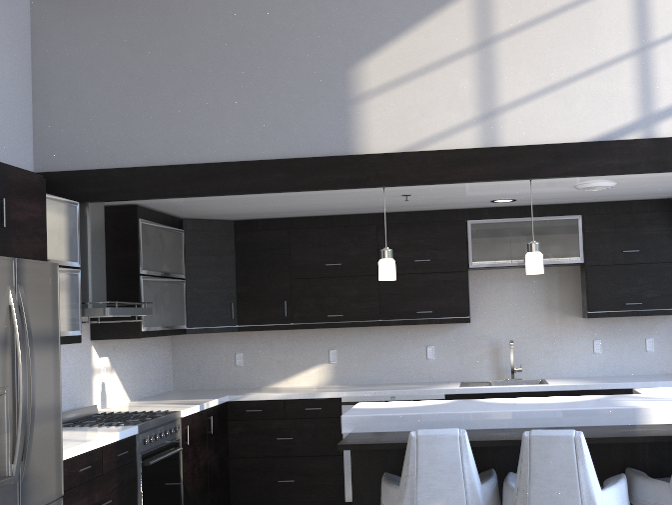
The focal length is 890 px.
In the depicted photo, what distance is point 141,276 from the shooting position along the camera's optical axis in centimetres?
615

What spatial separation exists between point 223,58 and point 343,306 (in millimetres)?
2506

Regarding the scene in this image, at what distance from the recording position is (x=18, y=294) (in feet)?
12.7

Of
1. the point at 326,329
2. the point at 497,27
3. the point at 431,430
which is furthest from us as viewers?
the point at 326,329

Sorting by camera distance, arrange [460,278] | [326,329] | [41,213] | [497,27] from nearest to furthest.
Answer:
[41,213] < [497,27] < [460,278] < [326,329]

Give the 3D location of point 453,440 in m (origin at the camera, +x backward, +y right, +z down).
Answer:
(-3.88, 0.52, 0.83)

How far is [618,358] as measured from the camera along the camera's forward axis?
279 inches

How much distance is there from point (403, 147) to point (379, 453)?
1764 mm

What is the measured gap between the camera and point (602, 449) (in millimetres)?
4286

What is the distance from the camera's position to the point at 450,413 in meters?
4.42

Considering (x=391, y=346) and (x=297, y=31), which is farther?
(x=391, y=346)

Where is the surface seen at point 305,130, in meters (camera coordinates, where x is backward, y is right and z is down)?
(-5.23, -0.18, -0.71)

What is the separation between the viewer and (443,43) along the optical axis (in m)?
5.13

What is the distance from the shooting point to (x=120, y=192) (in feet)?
17.6

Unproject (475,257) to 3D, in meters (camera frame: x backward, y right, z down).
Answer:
(-6.99, 1.11, 0.04)

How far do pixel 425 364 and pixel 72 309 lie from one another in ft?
10.5

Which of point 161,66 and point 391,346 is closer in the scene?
point 161,66

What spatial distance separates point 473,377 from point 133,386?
2.71 m

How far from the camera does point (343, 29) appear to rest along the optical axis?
17.2ft

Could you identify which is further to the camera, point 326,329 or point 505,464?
point 326,329

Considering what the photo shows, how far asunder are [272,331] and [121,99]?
276 centimetres

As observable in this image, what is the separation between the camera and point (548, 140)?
16.4 feet

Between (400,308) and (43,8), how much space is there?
335cm
